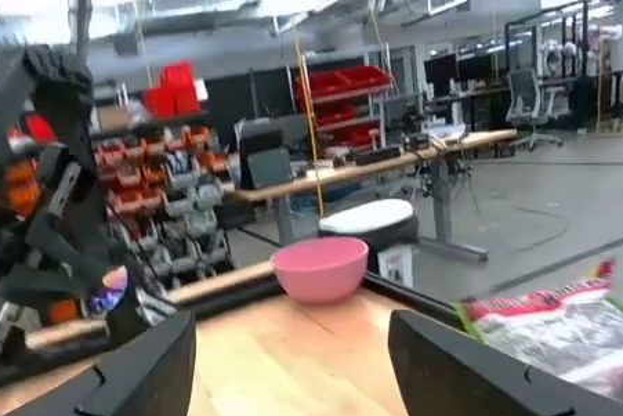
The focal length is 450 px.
Looking at this photo, what's the depth of the pink bowl near (315, 288) (millimeters)? Digits only.
655
Is the pink bowl near (315, 288)'s width under 80 mm? Return a boolean.
False
